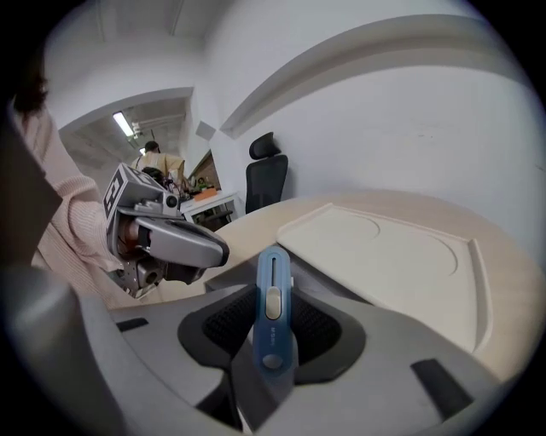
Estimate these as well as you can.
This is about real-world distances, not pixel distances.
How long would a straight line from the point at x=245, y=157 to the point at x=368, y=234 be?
54.8 inches
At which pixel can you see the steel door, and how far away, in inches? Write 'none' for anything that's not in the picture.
none
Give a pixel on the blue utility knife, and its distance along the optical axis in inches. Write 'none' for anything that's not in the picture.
x=271, y=316, 2.7 inches
